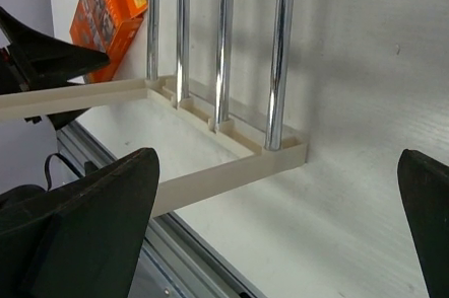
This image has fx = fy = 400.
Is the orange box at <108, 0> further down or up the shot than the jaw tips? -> In the shot, the orange box at <108, 0> appears further up.
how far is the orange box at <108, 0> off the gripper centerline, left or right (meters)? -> About 0.178 m to the left.
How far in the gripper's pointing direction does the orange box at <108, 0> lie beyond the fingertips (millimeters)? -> That'd be 273 mm.
